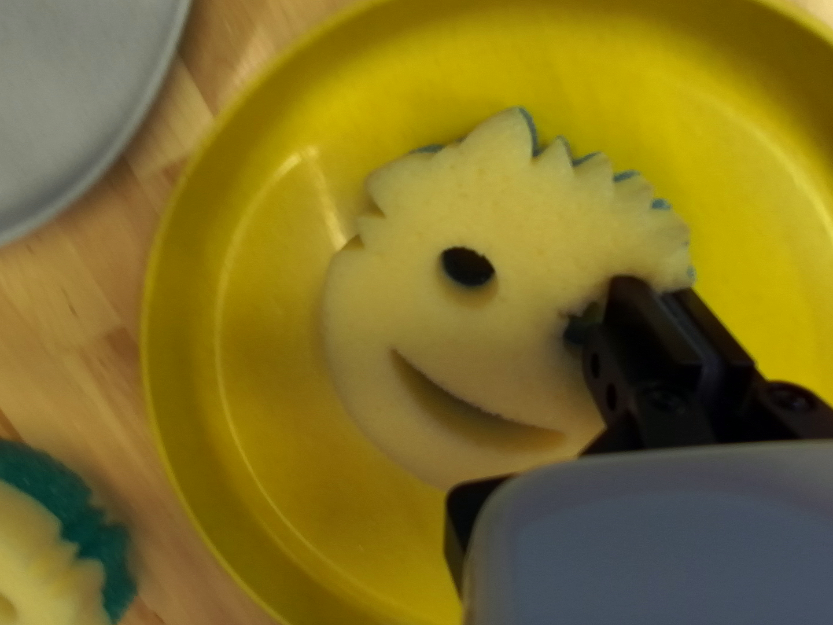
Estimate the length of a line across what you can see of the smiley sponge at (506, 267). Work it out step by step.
Actual span: about 10.0 cm
Endpoints: (389, 455), (574, 158)
Apparent span = sqrt((574 - 389)^2 + (455 - 158)^2) = 350 px
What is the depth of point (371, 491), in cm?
23.3
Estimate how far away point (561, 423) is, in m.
0.17
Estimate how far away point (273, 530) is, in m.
0.24
